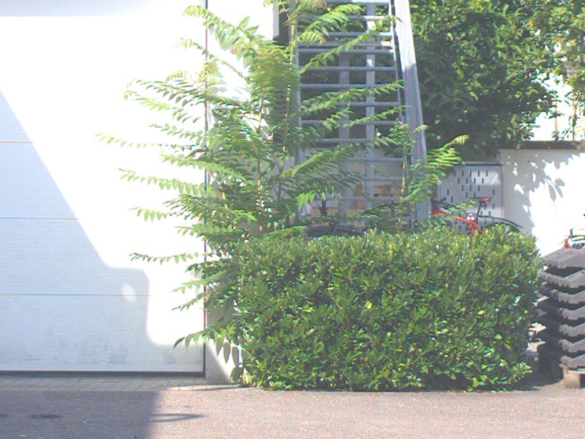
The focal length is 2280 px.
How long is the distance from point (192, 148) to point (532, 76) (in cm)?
1107

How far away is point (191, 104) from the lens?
18.3 metres

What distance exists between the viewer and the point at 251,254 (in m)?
16.8

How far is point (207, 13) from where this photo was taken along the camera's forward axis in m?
17.3

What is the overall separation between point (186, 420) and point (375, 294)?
226cm

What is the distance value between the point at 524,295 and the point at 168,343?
365 centimetres

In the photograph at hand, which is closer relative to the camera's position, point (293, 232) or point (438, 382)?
point (438, 382)

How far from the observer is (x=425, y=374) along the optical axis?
51.5ft

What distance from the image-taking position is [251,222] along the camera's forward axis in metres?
17.6

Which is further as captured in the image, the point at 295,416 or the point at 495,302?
the point at 495,302

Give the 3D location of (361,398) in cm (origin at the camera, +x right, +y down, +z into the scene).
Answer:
(46, 120, 1537)

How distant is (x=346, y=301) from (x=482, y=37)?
1337 cm

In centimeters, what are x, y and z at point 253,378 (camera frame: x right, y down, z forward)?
(-28, 117, 1692)

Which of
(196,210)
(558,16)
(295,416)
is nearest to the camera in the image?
(295,416)

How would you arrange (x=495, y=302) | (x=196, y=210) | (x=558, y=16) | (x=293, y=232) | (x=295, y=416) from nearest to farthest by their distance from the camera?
(x=295, y=416), (x=495, y=302), (x=293, y=232), (x=196, y=210), (x=558, y=16)

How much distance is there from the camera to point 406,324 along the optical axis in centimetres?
1571

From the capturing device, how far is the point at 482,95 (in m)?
28.1

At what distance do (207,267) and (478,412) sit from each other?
13.7 ft

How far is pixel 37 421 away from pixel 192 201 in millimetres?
4961

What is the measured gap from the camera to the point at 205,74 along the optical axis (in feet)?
60.0

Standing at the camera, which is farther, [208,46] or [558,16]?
[558,16]

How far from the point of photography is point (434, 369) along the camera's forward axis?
15720 millimetres

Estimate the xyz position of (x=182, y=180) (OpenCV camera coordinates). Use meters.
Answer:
(-0.89, -0.31, 18.32)
